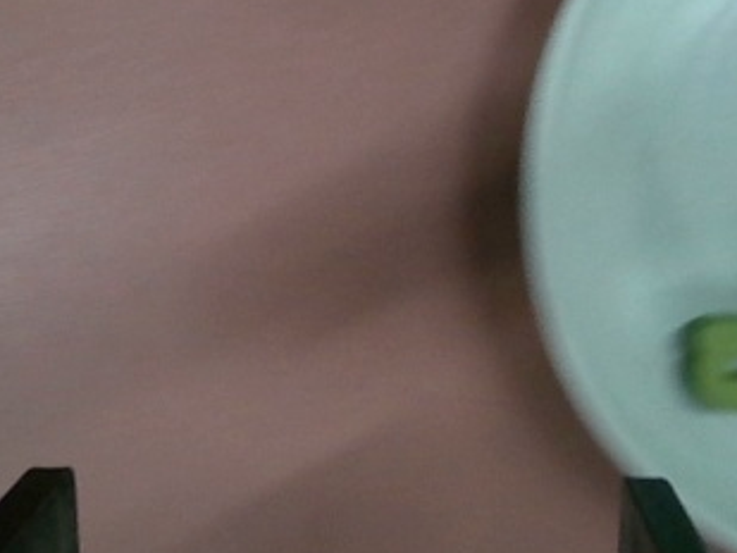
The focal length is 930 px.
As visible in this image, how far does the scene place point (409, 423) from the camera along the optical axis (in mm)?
240

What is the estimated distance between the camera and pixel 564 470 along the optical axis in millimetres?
244

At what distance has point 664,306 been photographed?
0.749 feet

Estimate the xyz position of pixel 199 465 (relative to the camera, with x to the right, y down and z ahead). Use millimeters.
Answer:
(-42, 47, 242)

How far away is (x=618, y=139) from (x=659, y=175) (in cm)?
1.5

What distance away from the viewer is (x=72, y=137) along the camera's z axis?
0.221 meters

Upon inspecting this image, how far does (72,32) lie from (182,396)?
0.093 meters

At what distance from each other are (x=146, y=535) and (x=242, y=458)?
3.2 centimetres

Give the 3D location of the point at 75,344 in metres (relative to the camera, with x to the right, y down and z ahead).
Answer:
(-0.072, 0.016, 0.233)

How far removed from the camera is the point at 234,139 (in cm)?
22.2

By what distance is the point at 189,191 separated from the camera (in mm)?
225

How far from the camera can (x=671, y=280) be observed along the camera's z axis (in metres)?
0.228

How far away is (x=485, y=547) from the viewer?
24.9 cm

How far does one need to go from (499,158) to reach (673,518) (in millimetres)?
109

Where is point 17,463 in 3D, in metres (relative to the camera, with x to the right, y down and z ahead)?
(-0.087, 0.046, 0.240)

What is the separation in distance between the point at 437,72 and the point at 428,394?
0.266 feet

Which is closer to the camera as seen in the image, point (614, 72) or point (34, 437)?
point (614, 72)

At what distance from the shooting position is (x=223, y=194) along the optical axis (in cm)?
22.5

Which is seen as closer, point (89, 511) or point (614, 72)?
point (614, 72)

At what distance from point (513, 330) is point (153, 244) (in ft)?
0.301
